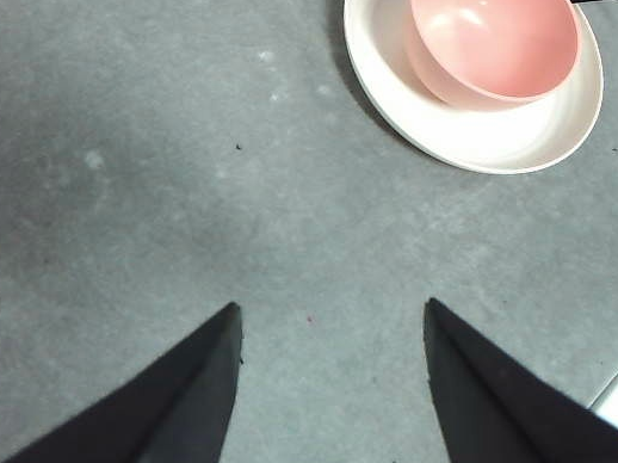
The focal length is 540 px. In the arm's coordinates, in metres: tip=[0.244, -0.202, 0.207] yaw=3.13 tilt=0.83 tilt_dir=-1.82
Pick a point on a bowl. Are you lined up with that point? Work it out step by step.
Bowl: at (494, 28)
Spot straight below the gripper: (252, 388)
Offset right in the image ≈ 0.164 m
Offset up in the image ≈ 0.254 m
Image right, in the arm's axes = (cos(yaw), sin(yaw)) = (cos(3.13), sin(3.13)) = (-1.000, 0.012)
Image up, in the arm's axes = (-sin(yaw), cos(yaw)) = (-0.012, -1.000)
Move = offset right · image right + offset up · image up = 0.164 · (-1.000, 0.012) + 0.254 · (-0.012, -1.000) = (-0.167, -0.252) m
New position = tip + move = (0.244, -0.202) + (-0.167, -0.252) = (0.077, -0.454) m
Distance to move = √((-0.167)² + (-0.252)²) = 0.302 m
Lined up (within 0.02 m)? 0.302 ≥ 0.02, so no
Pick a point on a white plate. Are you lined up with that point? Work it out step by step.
White plate: at (523, 139)
Spot straight below the gripper: (252, 388)
Offset right in the image ≈ 0.187 m
Offset up in the image ≈ 0.173 m
Image right, in the arm's axes = (cos(yaw), sin(yaw)) = (cos(3.13), sin(3.13)) = (-1.000, 0.012)
Image up, in the arm's axes = (-sin(yaw), cos(yaw)) = (-0.012, -1.000)
Move = offset right · image right + offset up · image up = 0.187 · (-1.000, 0.012) + 0.173 · (-0.012, -1.000) = (-0.189, -0.171) m
New position = tip + move = (0.244, -0.202) + (-0.189, -0.171) = (0.055, -0.373) m
Distance to move = √((-0.189)² + (-0.171)²) = 0.255 m
Lined up (within 0.02 m)? 0.255 ≥ 0.02, so no
